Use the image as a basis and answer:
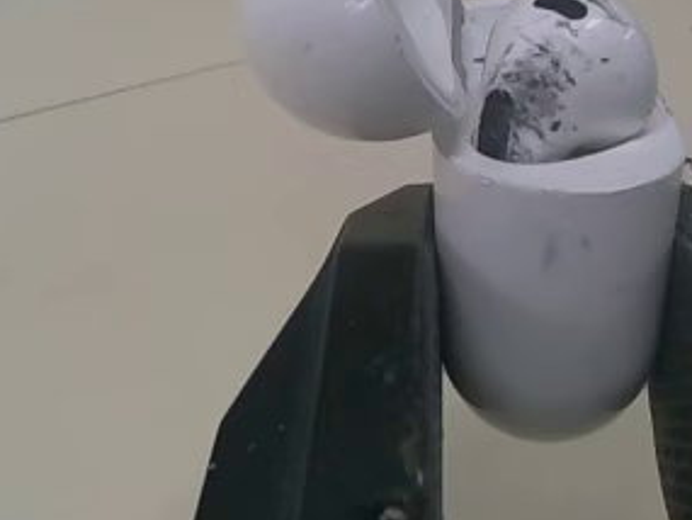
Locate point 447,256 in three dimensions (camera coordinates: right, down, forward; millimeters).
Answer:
(8, 0, 78)

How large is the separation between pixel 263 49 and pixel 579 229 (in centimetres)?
2.8

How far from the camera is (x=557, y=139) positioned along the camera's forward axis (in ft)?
0.228

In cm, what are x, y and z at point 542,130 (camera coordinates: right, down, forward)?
(1.5, -1.0, 7.0)

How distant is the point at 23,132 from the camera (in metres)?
0.291

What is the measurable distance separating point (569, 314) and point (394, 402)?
0.058 ft

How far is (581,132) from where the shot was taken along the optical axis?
0.228 ft

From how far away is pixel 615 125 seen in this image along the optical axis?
0.229 ft

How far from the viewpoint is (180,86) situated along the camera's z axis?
31.0 cm

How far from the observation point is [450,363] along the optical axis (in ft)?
0.276

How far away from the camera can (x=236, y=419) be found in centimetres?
6.9

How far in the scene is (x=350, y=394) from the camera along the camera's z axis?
66 mm

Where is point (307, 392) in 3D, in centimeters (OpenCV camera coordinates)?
(-0.3, 0.9, 6.8)

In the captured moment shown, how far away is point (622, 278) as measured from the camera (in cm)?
7.3
